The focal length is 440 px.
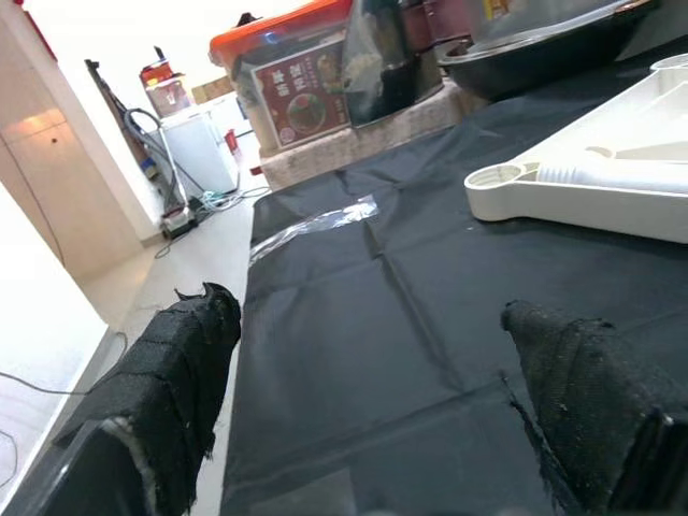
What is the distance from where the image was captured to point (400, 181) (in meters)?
0.582

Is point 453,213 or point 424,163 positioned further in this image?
point 424,163

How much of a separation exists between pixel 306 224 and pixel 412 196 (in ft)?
0.449

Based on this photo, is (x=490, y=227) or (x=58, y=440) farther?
(x=490, y=227)

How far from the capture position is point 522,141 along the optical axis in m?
0.553

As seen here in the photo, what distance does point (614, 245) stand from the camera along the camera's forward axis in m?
0.320

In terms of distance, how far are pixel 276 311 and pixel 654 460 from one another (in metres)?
0.360

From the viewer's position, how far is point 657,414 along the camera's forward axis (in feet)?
0.197

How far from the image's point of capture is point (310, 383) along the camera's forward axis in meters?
0.306

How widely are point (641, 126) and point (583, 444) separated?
18.39 inches

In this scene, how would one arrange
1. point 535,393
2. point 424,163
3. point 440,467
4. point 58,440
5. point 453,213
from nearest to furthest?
point 58,440 < point 535,393 < point 440,467 < point 453,213 < point 424,163

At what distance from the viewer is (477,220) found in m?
0.428

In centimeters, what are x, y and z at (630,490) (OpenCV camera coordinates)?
(4.2, 3.4, 6.5)

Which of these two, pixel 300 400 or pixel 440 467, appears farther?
pixel 300 400

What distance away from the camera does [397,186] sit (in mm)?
568

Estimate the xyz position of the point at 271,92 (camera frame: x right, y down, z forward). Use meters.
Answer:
(-0.176, -0.373, 0.992)

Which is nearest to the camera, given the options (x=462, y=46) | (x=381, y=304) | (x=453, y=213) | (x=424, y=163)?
(x=381, y=304)

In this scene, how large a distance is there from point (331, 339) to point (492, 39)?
72.3 cm

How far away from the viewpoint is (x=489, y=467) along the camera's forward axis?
0.211 m

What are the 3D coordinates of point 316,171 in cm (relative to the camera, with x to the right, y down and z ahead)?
(-7.7, -20.4, 103.5)

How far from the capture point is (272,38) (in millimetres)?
948

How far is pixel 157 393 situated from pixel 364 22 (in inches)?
41.01
